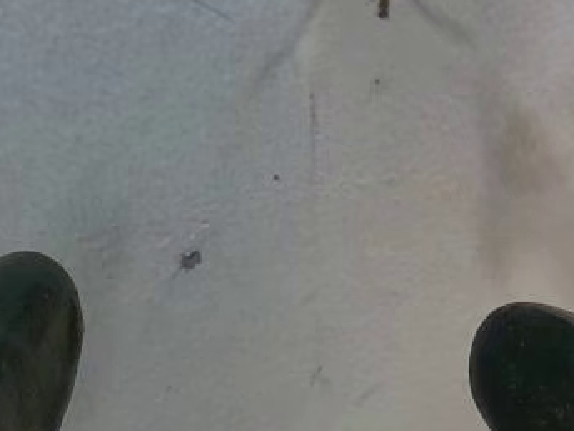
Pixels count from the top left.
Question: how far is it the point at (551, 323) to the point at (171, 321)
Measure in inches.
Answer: 6.8 in

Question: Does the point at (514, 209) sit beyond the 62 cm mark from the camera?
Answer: No

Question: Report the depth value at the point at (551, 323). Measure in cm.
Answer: 9.4 cm

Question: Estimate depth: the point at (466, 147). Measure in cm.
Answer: 28.3 cm

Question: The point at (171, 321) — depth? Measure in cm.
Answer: 24.6 cm

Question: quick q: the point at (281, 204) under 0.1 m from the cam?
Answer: No

